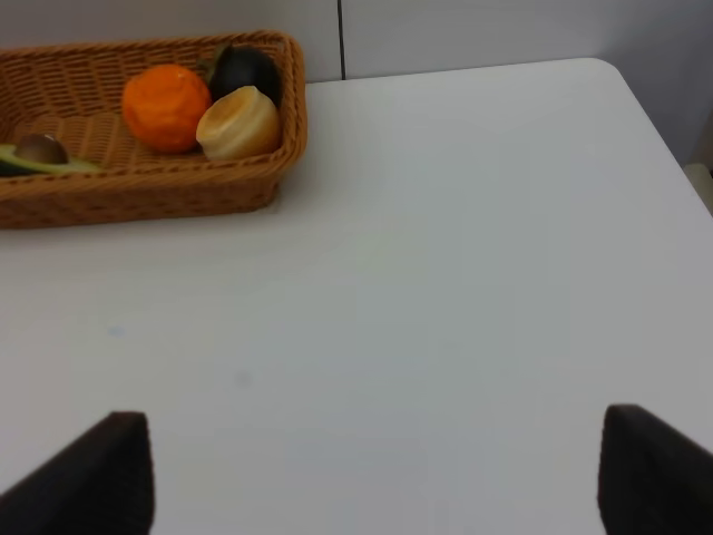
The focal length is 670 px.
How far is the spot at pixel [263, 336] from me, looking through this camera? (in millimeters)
453mm, roughly.
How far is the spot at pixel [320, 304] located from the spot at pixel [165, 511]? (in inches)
roughly 6in
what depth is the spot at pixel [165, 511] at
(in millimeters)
About 378mm from the camera.
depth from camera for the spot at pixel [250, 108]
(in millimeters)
510mm from the camera.
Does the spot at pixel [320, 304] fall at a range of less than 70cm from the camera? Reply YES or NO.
YES.
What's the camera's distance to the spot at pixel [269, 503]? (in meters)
The camera is 0.38m from the spot at pixel [269, 503].
